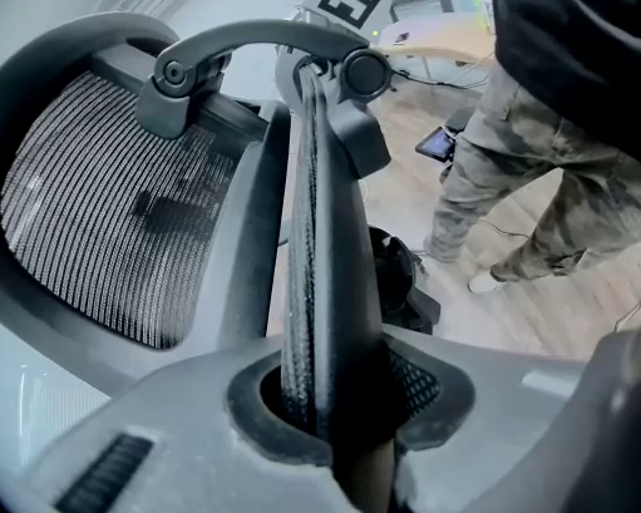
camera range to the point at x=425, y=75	132.1 cm
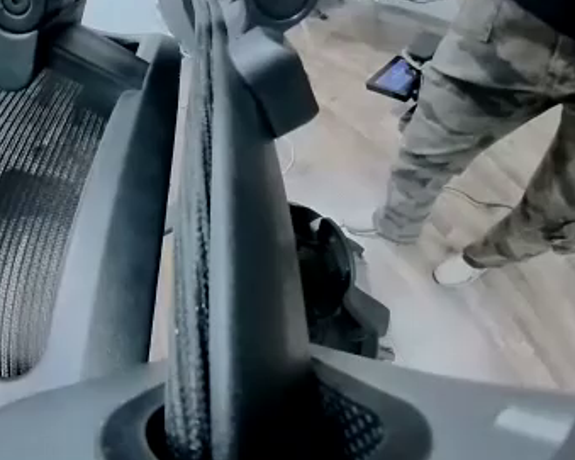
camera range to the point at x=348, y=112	136.6 cm
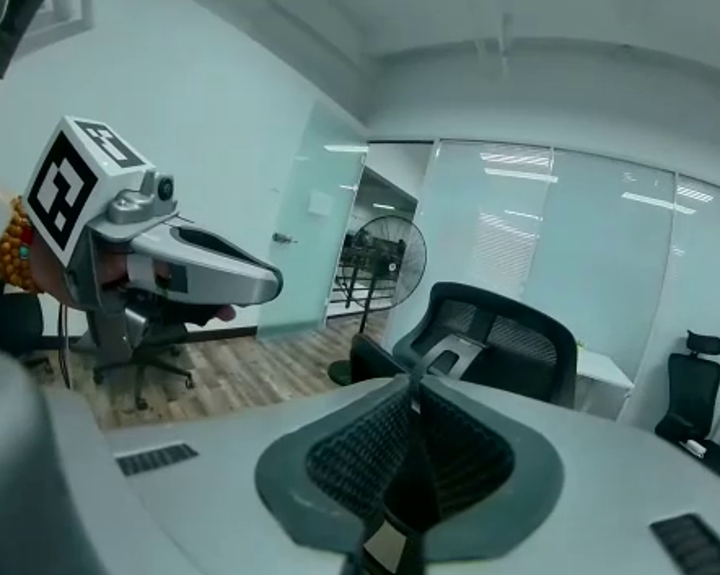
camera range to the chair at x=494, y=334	36.4 cm
